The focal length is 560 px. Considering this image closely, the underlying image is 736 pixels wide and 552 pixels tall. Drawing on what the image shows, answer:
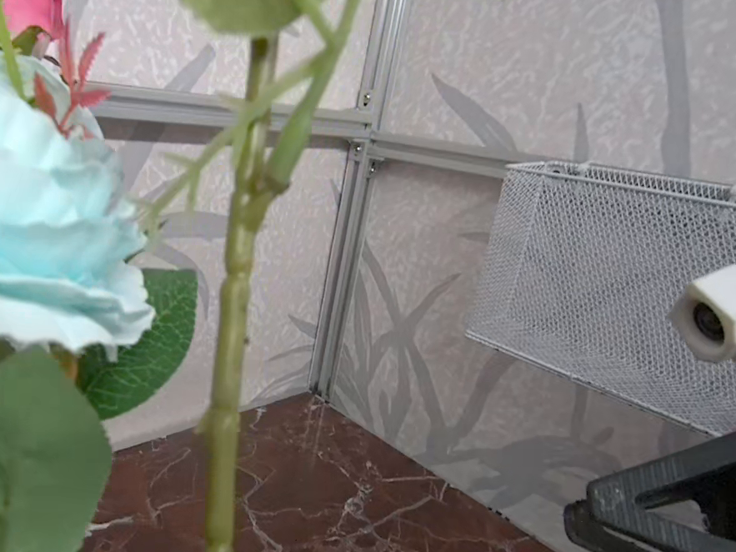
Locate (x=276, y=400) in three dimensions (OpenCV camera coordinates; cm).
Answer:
(-14.0, 17.8, 83.9)

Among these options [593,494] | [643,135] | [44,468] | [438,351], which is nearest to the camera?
[44,468]

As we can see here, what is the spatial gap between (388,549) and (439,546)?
0.199 ft

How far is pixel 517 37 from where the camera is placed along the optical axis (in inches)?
29.78

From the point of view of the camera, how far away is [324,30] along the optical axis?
0.08 metres

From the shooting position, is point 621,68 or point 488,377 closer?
point 621,68

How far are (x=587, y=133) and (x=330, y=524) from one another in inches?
19.30

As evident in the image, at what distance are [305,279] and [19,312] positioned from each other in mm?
810

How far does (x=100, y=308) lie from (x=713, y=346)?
295mm

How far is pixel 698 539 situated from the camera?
9.24 inches

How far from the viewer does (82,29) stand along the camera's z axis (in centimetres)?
52.4

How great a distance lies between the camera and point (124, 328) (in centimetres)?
9.3

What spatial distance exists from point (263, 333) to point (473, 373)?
0.30 meters

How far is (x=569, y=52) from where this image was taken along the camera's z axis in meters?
0.72

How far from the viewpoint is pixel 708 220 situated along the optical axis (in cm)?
62.8

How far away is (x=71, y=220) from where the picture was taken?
8.2 centimetres

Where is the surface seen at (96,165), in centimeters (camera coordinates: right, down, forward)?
(-4.7, -1.8, 9.2)

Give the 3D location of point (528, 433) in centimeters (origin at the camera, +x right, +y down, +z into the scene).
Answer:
(19.2, 19.1, 77.5)

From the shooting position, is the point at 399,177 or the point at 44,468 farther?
the point at 399,177

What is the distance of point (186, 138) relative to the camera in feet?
2.13

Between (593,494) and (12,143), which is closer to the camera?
(12,143)

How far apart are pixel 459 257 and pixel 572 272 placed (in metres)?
0.15

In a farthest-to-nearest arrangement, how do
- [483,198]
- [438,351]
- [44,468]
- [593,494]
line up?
[438,351] → [483,198] → [593,494] → [44,468]
